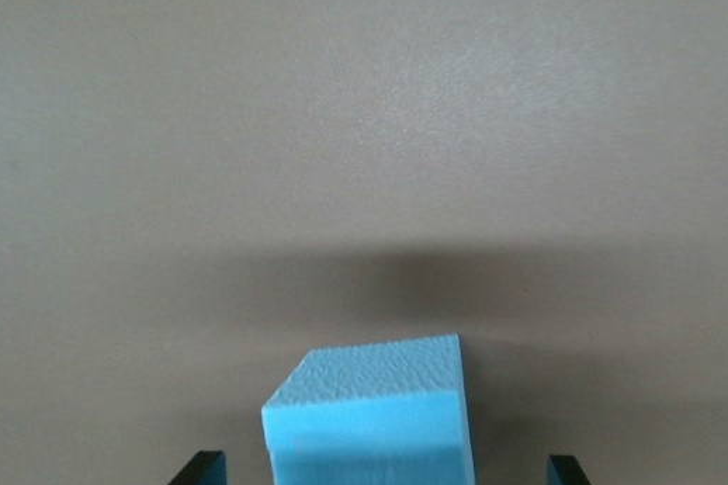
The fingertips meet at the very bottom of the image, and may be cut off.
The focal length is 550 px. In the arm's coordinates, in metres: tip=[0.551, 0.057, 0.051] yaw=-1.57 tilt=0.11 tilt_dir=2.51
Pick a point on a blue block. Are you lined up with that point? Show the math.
Blue block: at (373, 478)
Where the gripper would land: (389, 465)
Gap right in the image ≈ -0.002 m
Gap up in the image ≈ 0.005 m, after correcting for the viewing angle (in raw pixels, the point is below the landing spot)
Image right, in the arm's axes = (cos(yaw), sin(yaw)) = (cos(-1.57), sin(-1.57)) = (0.001, -1.000)
Image up, in the arm's axes = (-sin(yaw), cos(yaw)) = (1.000, 0.001)
Move = gap right · image right + gap up · image up = -0.002 · (0.001, -1.000) + 0.005 · (1.000, 0.001) = (0.005, 0.002) m
New position = tip + move = (0.551, 0.057) + (0.005, 0.002) = (0.556, 0.059) m
Distance to move = √(0.005² + 0.002²) = 0.005 m
Lined up (within 0.02 m)? 0.005 < 0.02, so yes
